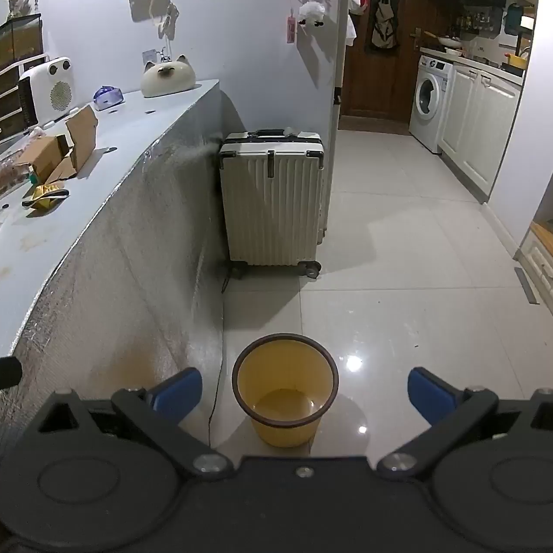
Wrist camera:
The white suitcase — how wide is it in reality, in inches?
Roughly 13.3 inches.
Can you measure the white suitcase @ column 272, row 197 to the yellow bin @ column 285, row 391, in inches?
Roughly 24.7 inches.
